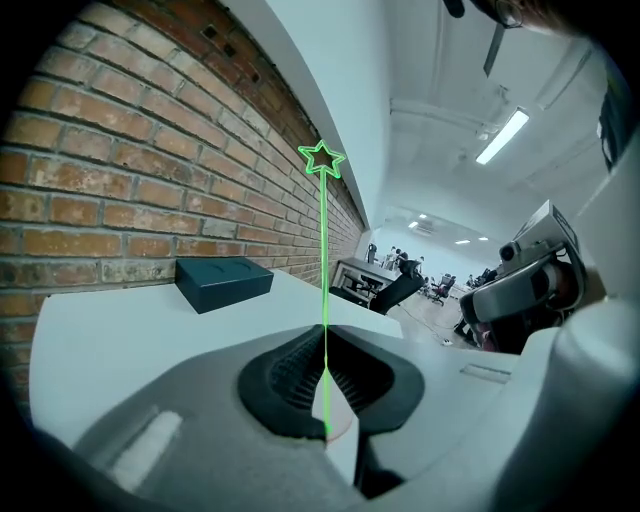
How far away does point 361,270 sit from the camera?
1799 millimetres

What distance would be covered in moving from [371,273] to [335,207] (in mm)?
963

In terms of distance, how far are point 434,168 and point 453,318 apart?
3791mm

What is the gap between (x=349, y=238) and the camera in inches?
82.60

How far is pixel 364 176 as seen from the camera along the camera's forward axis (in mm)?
1170

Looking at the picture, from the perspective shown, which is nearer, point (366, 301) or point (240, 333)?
point (240, 333)

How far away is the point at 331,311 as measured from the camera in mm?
486

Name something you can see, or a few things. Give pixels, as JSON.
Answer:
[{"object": "star stick", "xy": [325, 250]}]

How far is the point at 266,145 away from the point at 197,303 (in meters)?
0.503

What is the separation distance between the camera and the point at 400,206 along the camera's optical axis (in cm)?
280.9

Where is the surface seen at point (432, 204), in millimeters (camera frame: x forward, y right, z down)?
(2569, 2229, -992)

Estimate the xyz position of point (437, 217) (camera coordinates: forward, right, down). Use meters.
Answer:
(2.576, 2.337, -0.731)

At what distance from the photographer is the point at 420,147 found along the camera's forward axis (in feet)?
6.946

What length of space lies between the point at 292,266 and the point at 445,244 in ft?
18.944

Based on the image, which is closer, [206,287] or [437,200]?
[206,287]

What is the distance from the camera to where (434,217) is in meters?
2.638

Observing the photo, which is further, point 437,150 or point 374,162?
point 437,150

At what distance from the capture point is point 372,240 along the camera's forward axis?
3.434 meters
